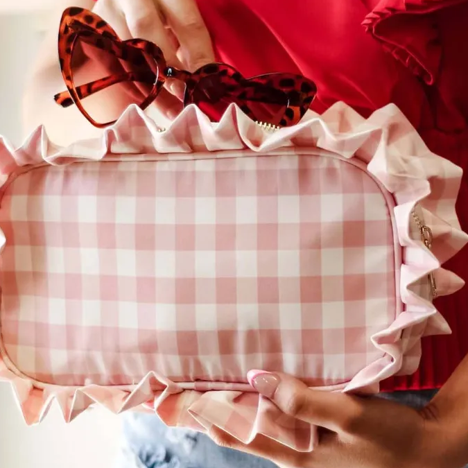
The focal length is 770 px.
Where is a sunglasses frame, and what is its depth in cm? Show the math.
Position in the image: (164, 71)
Edge pixels: (58, 48), (312, 100)
Size in pixels = √((312 - 58)² + (100 - 48)²) = 259 px
True size ≈ 13.5 cm
Depth = focal length × true size / size in pixels = 770 × 13.5 / 259 = 40.1 cm
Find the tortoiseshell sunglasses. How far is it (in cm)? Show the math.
Position in the image: (148, 71)
Edge pixels: (59, 59), (308, 107)
Size in pixels = √((308 - 59)² + (107 - 59)²) = 254 px
True size ≈ 13.4 cm
Depth = focal length × true size / size in pixels = 770 × 13.4 / 254 = 40.6 cm
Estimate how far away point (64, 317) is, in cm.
40.9
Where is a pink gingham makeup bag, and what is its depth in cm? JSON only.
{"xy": [207, 265], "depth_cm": 38.7}
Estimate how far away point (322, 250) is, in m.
0.378
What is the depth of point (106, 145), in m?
0.397
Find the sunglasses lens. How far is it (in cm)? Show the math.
Position in the image: (240, 96)
Edge pixels: (193, 91), (286, 106)
Size in pixels = √((286 - 193)² + (106 - 91)²) = 94 px
True size ≈ 5.0 cm
Depth = focal length × true size / size in pixels = 770 × 5.0 / 94 = 41.0 cm
